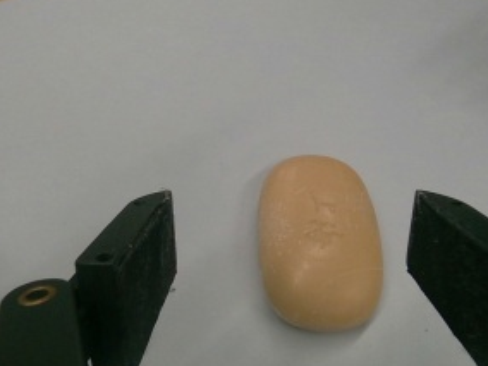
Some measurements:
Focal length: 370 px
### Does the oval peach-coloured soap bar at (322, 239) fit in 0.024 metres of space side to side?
no

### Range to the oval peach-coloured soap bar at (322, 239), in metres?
0.165 metres

